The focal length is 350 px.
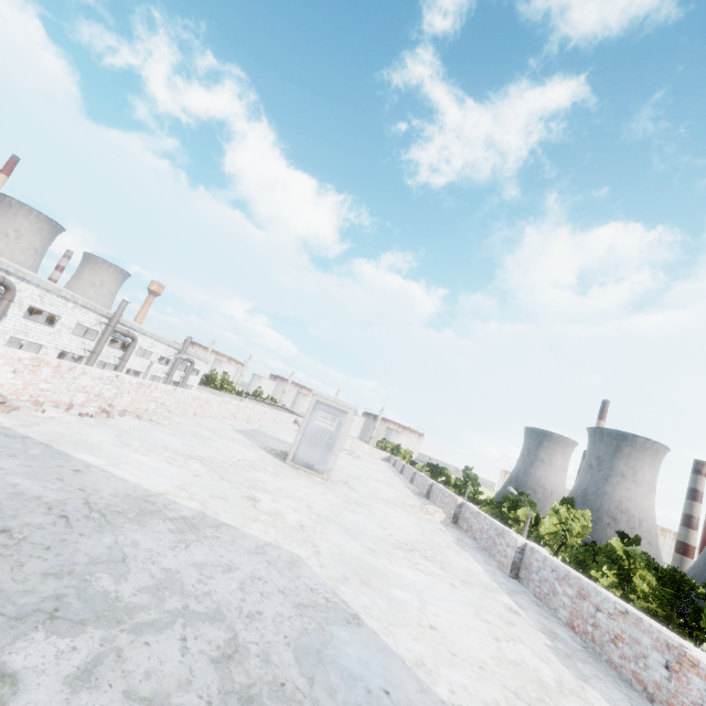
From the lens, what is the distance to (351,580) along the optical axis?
426 cm

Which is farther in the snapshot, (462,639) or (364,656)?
(462,639)

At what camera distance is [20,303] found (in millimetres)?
25031

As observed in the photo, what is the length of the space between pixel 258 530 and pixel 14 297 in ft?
94.4

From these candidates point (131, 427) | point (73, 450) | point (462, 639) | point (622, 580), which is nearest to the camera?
point (462, 639)

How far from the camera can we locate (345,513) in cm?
743

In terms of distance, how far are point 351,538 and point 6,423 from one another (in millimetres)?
5286

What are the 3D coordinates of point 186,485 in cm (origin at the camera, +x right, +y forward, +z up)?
(-246, 523, -197)

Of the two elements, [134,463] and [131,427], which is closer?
[134,463]

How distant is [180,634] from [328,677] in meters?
1.08

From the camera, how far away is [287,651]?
261cm

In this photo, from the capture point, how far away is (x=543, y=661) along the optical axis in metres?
4.18

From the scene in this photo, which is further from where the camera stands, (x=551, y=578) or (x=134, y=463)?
(x=551, y=578)

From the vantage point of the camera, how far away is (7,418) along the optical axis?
502 cm

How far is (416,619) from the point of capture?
3939 millimetres

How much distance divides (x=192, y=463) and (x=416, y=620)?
4.58m

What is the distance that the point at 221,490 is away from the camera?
5.66 m

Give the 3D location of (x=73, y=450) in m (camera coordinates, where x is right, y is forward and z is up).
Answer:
(-3.82, 4.82, -1.33)

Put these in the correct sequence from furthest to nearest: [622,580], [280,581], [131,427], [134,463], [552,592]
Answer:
[622,580]
[131,427]
[552,592]
[134,463]
[280,581]

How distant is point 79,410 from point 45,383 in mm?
839

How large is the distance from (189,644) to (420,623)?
8.63 ft

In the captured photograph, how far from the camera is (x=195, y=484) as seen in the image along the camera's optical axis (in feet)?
17.9

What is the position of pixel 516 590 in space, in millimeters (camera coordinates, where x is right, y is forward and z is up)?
(3152, 6793, -4575)
